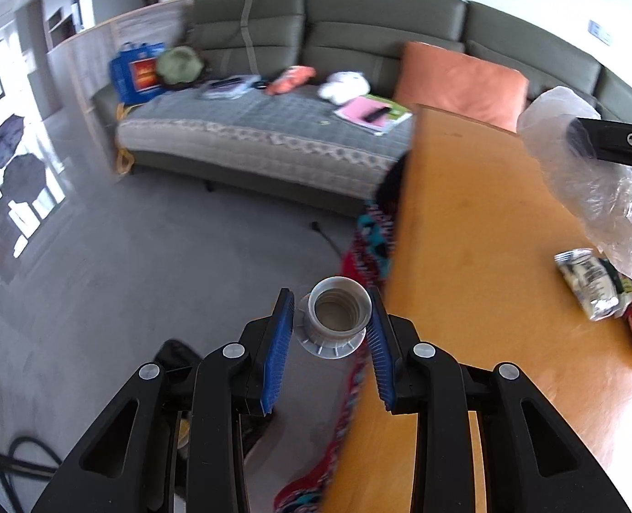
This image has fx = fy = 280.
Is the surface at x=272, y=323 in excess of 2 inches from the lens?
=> yes
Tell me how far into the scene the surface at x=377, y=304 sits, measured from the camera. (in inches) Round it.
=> roughly 4 inches
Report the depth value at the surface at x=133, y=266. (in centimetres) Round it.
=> roughly 105 centimetres
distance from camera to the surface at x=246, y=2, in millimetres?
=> roughly 997 millimetres
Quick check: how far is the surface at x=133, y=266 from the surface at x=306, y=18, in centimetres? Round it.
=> roughly 142 centimetres
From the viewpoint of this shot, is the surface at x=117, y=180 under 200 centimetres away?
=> yes
